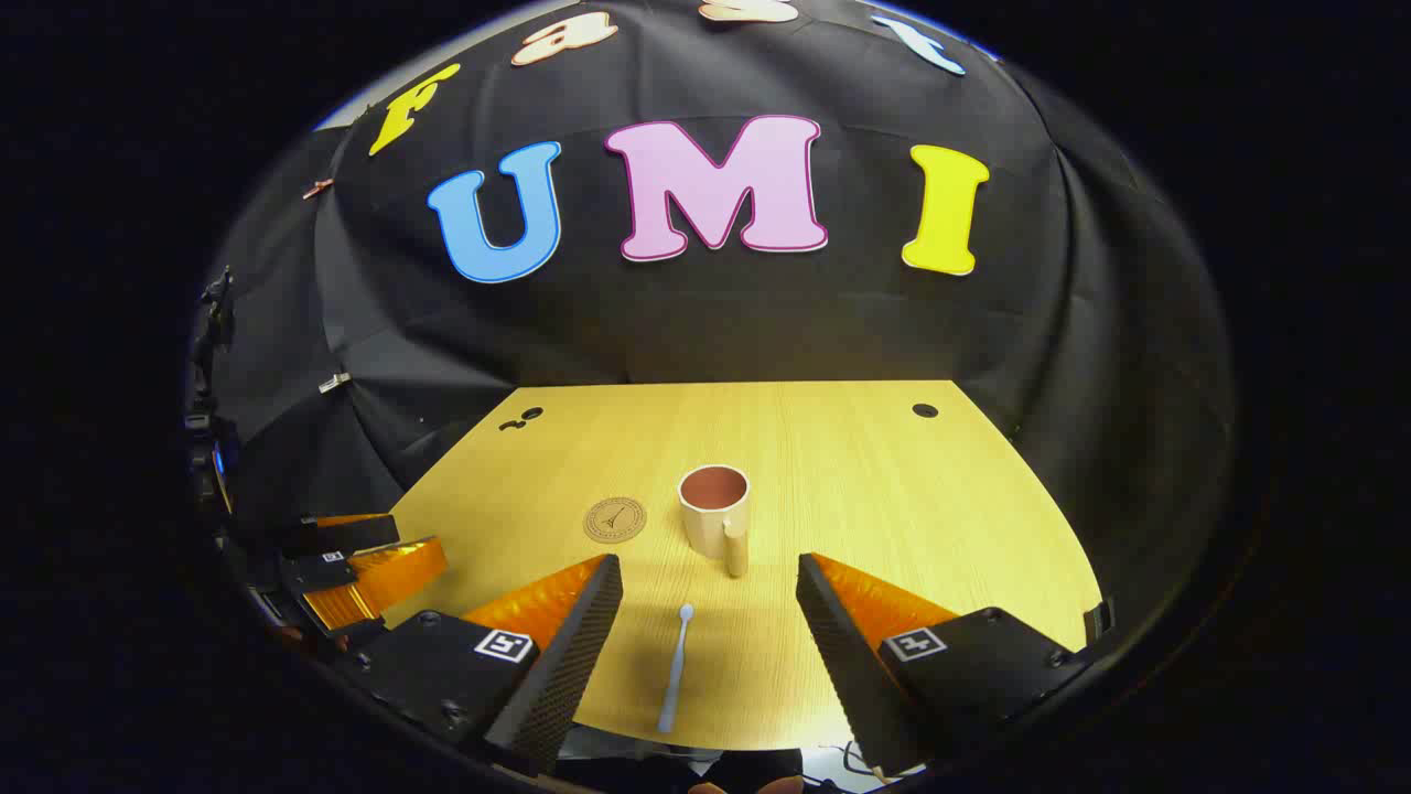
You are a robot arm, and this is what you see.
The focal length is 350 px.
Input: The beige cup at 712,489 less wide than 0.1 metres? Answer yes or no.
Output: Yes
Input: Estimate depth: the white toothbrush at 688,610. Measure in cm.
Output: Around 30.1 centimetres.
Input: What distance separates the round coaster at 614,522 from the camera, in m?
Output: It's 0.433 metres away.
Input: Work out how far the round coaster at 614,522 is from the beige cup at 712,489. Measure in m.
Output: Around 0.152 metres.
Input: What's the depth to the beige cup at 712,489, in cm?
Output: Depth: 38.4 centimetres.
